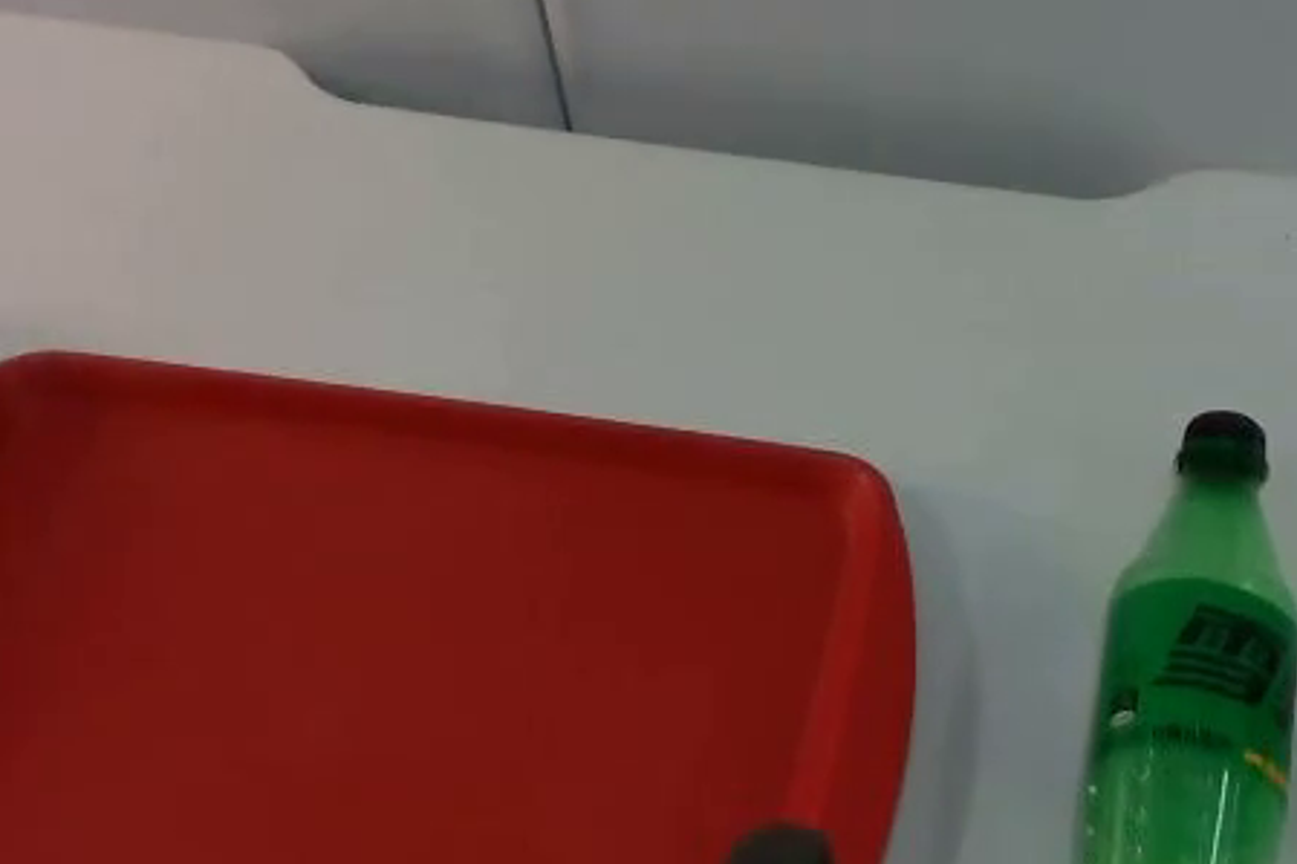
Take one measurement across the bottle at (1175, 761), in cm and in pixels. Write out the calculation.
Actual span ≈ 5.7 cm
Opposite edges: (1090, 755), (1286, 769)
Span in pixels = sqrt((1286 - 1090)^2 + (769 - 755)^2) = 196 px
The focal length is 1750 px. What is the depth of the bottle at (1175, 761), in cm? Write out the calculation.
Distance from the camera = focal length * actual span / span in pixels = 1750 * 5.7 / 196 = 50.9 cm
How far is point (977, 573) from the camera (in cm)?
61.7
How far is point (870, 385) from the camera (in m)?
0.671
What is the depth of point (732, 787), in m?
0.565
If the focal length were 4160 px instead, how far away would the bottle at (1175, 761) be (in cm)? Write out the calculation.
Distance from the camera = focal length * actual span / span in pixels = 4160 * 5.7 / 196 = 121.0 cm
